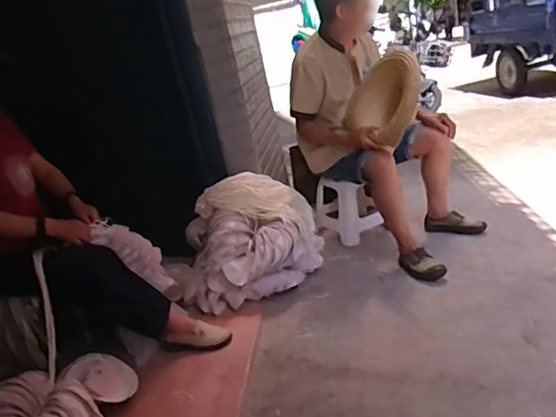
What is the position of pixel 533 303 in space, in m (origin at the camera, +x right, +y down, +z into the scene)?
(0.845, 0.319, 1.686)

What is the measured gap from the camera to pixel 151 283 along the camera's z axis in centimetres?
176.9

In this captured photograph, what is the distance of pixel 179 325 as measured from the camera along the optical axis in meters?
1.593

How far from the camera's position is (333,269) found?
2114 mm

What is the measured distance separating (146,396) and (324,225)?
1.375 metres

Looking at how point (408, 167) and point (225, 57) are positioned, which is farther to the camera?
point (408, 167)

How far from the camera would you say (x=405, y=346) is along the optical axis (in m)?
1.518

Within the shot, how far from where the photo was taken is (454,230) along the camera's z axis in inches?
89.51

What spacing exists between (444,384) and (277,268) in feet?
2.404

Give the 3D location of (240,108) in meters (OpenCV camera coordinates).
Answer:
(-0.167, -0.427, 2.163)

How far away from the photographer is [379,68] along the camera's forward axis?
202.4cm

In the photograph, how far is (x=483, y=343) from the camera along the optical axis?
1521mm

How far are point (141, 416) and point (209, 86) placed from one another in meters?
1.342

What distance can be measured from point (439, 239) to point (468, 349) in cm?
80.6

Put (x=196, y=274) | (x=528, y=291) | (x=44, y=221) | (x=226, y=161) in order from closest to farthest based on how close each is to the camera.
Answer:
(x=44, y=221)
(x=528, y=291)
(x=196, y=274)
(x=226, y=161)

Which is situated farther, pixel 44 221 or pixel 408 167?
pixel 408 167

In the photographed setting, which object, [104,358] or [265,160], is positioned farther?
[265,160]

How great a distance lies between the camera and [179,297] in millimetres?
1966

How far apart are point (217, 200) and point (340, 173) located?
60.5 centimetres

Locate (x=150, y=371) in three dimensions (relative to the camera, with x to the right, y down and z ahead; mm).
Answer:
(-429, 547, 1598)

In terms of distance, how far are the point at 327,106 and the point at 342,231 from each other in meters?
0.558

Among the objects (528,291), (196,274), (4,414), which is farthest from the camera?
(196,274)

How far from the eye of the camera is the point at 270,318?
5.777 feet
